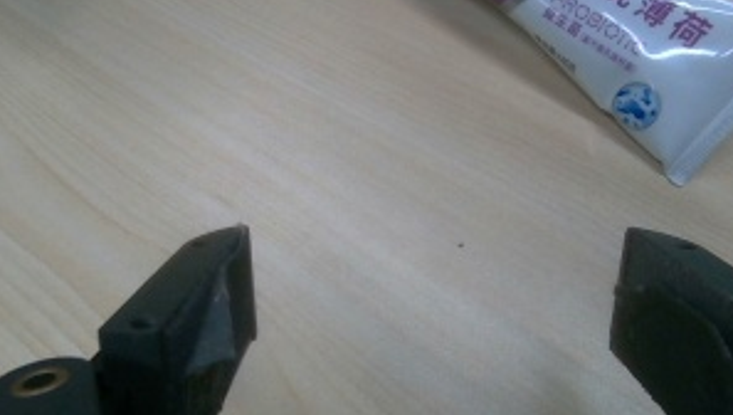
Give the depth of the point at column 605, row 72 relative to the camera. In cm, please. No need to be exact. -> 15 centimeters.
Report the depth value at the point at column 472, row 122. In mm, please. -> 161 millimeters.
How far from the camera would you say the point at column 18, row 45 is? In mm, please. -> 196 millimeters.
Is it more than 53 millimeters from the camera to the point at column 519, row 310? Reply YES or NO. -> YES.
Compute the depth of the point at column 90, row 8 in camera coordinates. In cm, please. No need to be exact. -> 20 centimeters.
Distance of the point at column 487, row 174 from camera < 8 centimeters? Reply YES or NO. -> NO.
